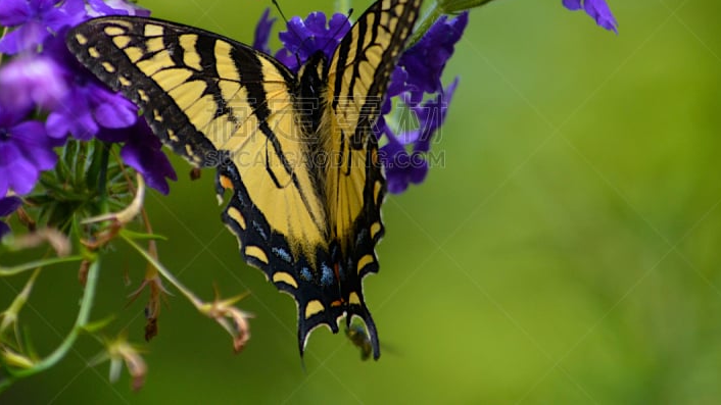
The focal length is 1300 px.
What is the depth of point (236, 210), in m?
0.275
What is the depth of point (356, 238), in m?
0.279
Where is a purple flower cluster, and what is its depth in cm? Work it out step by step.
Location: (399, 91)
Edge pixels: (267, 11), (440, 125)
Apparent size = sqrt((440 - 267)**2 + (125 - 11)**2) = 207 px
Real size ~ 4.4 cm
Depth = focal length * real size / apparent size = 1300 * 4.4 / 207 = 27.6 cm
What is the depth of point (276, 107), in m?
0.280
